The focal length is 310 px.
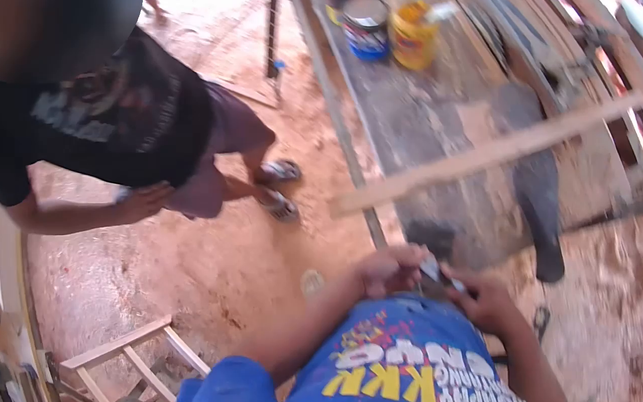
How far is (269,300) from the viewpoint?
1.408 metres

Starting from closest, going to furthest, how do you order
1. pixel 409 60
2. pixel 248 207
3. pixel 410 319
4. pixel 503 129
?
pixel 410 319 < pixel 503 129 < pixel 409 60 < pixel 248 207

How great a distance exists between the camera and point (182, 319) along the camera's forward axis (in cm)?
144.8

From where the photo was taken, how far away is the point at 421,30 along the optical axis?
52.3 cm

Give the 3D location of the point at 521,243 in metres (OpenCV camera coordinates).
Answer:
(0.405, 0.091, 0.531)

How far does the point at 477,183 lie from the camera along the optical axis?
0.574 meters

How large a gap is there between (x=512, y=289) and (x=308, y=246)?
1.014 meters

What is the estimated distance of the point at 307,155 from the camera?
5.007ft

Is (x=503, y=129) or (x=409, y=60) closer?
(x=503, y=129)

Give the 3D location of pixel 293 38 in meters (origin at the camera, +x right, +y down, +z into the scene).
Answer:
(-0.157, -0.888, 1.538)

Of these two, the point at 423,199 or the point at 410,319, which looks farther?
the point at 423,199

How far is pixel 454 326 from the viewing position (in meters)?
0.355

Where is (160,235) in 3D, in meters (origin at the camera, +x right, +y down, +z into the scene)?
(-0.903, 0.199, 1.562)

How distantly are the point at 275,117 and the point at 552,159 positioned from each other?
1.364m

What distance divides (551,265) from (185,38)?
7.760ft

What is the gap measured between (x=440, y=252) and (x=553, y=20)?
753 millimetres

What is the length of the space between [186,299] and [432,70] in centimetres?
154.8

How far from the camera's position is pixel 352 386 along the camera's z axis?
0.238 meters

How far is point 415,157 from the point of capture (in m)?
0.603

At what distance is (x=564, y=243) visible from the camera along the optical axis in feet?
4.005

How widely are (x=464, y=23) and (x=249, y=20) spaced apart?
1.571m

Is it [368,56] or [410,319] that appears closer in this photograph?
[410,319]

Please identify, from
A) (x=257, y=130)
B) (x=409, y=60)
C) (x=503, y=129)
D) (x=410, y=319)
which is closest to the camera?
(x=410, y=319)
